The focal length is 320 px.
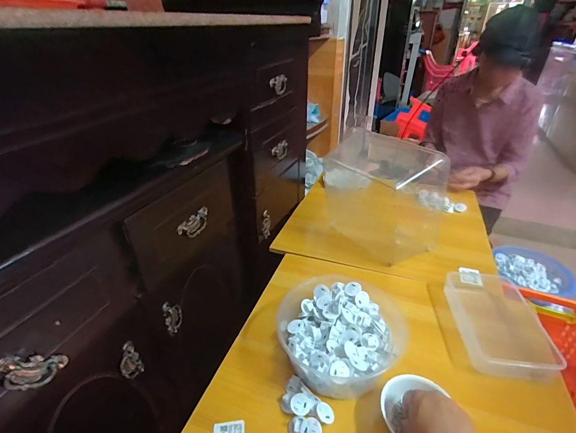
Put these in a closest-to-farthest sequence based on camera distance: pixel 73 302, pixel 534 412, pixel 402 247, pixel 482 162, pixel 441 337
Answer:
pixel 73 302, pixel 534 412, pixel 441 337, pixel 402 247, pixel 482 162

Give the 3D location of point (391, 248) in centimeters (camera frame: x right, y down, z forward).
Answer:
(28.1, 8.6, 85.7)

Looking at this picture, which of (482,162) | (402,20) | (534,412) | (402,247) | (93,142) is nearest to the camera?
(93,142)

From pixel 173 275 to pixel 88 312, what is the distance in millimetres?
185

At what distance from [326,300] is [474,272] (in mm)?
425

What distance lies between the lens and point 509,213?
7.139 feet

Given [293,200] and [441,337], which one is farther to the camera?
[293,200]

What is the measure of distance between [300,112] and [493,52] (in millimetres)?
673

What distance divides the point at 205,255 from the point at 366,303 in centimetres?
36.4

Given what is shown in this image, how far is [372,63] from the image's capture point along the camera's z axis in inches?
91.17

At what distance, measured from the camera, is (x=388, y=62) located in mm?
2557

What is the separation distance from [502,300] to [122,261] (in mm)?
784

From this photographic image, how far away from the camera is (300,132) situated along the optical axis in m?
0.990

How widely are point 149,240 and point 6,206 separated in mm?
266

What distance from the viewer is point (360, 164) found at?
257.0cm

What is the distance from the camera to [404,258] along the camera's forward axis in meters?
0.848

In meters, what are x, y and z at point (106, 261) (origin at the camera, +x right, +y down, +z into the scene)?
(-0.278, 0.069, 0.485)

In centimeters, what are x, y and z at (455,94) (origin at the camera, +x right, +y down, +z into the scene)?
(67.5, -49.4, 127.4)

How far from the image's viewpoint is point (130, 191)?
478 mm

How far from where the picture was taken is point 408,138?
2413mm

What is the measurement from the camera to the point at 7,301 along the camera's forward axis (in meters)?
0.361

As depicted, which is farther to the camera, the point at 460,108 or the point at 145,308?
the point at 460,108

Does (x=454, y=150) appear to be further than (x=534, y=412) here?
Yes
